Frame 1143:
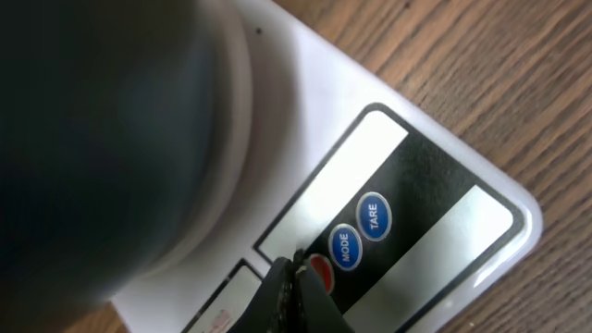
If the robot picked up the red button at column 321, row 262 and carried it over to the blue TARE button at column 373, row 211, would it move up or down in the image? Up.
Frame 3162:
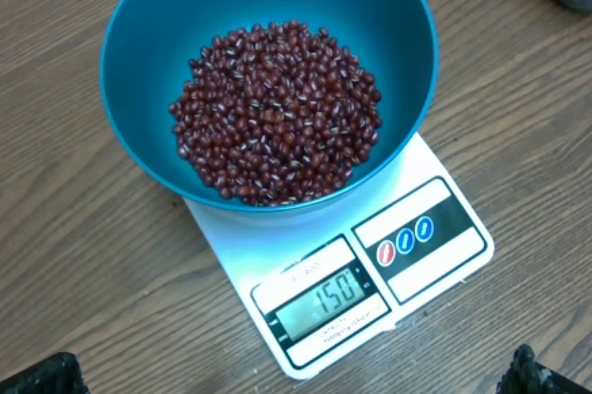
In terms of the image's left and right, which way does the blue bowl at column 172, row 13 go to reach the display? Right.
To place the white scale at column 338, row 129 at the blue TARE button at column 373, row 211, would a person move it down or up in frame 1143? Down.
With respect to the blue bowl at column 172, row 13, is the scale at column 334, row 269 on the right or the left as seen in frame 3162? Right.
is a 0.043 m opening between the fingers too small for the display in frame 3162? Nope.
